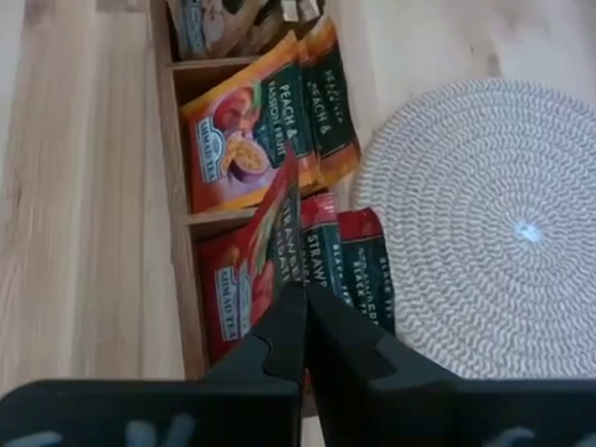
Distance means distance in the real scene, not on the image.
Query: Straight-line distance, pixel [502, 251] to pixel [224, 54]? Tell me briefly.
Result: Pixel [502, 251] and pixel [224, 54] sit about 18.4cm from each other.
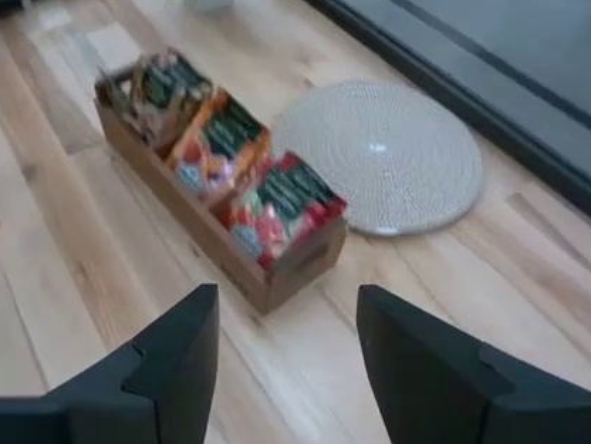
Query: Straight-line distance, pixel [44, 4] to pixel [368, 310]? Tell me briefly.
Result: Pixel [44, 4] and pixel [368, 310] sit about 63.8cm from each other.
